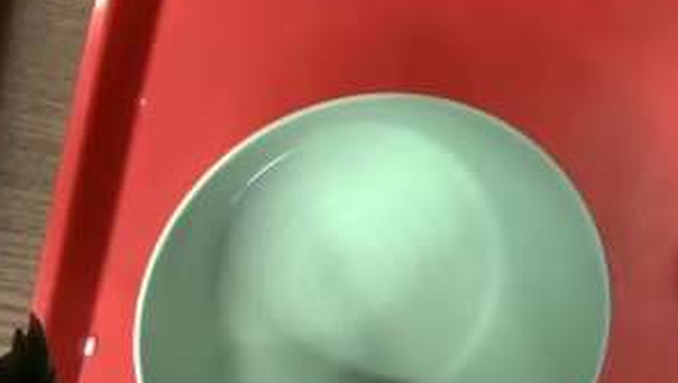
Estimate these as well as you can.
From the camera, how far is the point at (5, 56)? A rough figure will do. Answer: Around 205 millimeters
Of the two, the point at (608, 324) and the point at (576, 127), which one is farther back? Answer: The point at (576, 127)
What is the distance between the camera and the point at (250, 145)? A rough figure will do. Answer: Around 173 millimeters
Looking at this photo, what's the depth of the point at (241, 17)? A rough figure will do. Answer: Around 210 millimeters
